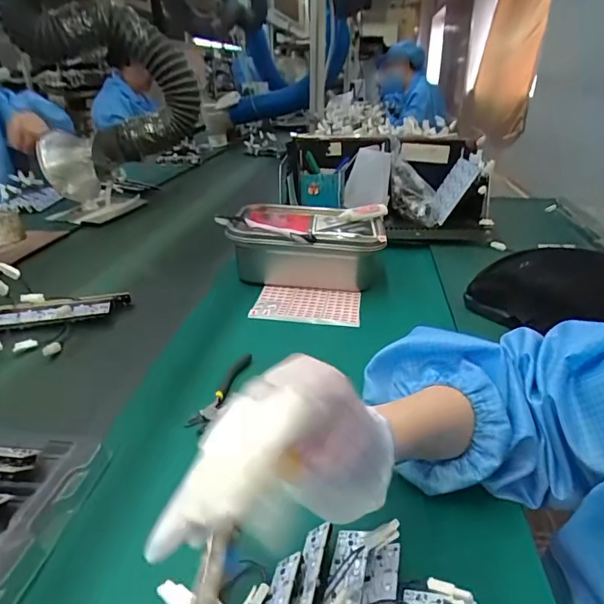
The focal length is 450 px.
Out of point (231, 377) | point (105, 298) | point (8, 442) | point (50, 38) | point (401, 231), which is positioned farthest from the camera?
point (50, 38)

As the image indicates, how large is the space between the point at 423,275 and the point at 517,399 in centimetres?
52.3

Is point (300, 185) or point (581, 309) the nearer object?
point (581, 309)

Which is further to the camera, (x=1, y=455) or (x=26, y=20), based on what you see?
(x=26, y=20)

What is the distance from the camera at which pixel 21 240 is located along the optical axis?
35.96 inches

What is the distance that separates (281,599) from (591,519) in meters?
0.21

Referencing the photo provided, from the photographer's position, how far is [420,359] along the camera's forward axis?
417mm

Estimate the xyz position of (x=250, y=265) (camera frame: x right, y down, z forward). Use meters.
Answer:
(-0.080, -0.057, 0.706)

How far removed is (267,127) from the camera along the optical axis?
7.752 ft

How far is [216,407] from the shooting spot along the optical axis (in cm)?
45.5

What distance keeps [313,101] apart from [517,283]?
1100mm

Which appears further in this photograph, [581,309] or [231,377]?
[581,309]

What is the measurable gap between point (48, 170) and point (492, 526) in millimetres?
1126

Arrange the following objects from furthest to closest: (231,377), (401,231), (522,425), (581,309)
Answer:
(401,231), (581,309), (231,377), (522,425)

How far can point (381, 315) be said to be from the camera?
811mm

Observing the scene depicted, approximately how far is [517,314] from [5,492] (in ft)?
1.91

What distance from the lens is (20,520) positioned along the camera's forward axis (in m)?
0.32

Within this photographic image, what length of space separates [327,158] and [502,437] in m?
0.81

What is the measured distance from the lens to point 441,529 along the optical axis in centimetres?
38.3

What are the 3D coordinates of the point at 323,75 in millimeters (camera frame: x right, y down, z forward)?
(72, -766, 1538)

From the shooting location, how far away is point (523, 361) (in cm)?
38.4

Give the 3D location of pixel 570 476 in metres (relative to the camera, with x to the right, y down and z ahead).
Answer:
(0.206, 0.134, 0.349)

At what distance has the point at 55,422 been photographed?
1.850ft
